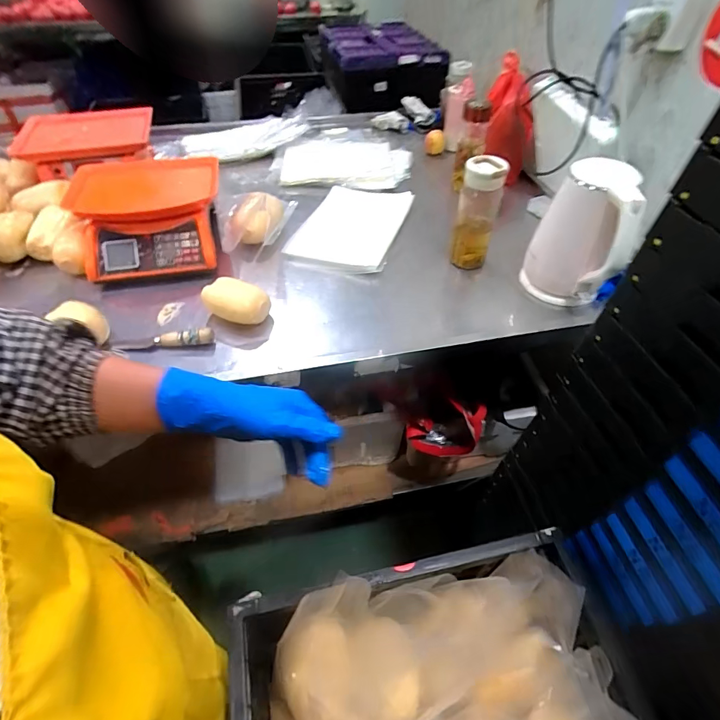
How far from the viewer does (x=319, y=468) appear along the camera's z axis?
1.321 feet

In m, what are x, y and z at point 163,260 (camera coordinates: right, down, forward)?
(-0.381, -0.192, 0.803)

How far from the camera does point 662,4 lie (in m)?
0.63

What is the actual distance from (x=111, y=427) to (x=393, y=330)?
1.418ft

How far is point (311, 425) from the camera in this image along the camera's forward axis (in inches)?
14.94

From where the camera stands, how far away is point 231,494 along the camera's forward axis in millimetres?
1147

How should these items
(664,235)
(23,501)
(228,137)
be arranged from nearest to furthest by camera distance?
(23,501) → (664,235) → (228,137)

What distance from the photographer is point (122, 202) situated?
91.3 cm

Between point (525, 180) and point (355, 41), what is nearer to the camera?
point (525, 180)

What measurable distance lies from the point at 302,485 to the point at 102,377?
83.8 centimetres

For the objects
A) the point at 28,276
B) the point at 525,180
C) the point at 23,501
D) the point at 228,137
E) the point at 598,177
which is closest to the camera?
the point at 23,501

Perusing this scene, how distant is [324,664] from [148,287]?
68.4 centimetres

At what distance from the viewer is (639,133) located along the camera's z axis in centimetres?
72.9

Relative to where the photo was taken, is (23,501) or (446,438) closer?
(23,501)

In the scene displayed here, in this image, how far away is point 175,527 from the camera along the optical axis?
1.05 m

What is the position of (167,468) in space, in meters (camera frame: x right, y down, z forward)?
(-0.587, 0.331, 1.265)

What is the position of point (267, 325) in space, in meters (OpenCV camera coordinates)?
(-0.166, -0.062, 0.744)

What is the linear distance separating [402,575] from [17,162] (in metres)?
1.23

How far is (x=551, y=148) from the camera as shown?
3.104 ft

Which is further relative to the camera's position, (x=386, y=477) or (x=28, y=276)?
(x=386, y=477)

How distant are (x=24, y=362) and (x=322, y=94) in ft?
4.83

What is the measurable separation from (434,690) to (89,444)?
40.97 inches

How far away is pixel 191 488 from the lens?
125.8 cm
